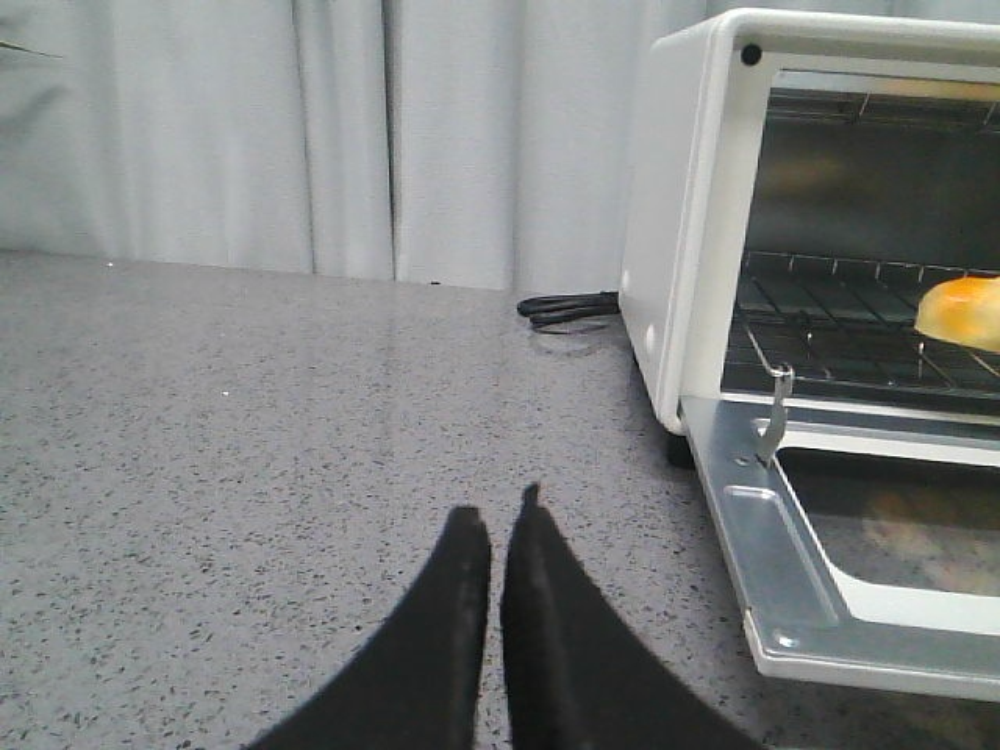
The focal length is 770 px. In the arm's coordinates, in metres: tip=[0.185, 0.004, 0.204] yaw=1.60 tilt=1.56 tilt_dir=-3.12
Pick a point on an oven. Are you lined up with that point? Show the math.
Oven: at (688, 219)
Going straight down, the gripper lands: below the image
Gap right in the image: about 0.079 m
Gap up in the image: about 0.215 m
Image right, in the arm's axes = (cos(yaw), sin(yaw)) = (cos(1.60), sin(1.60)) = (-0.029, 1.000)
Image up, in the arm's axes = (-sin(yaw), cos(yaw)) = (-1.000, -0.029)
Move = gap right * image right + gap up * image up = 0.079 * (-0.029, 1.000) + 0.215 * (-1.000, -0.029) = (-0.217, 0.073) m
Goal = tip + move = (0.185, 0.004) + (-0.217, 0.073) = (-0.032, 0.077) m
Length of the move = sqrt((-0.217)^2 + 0.073^2) = 0.229 m
Lined up (within 0.02 m)? 0.229 >= 0.02, so no
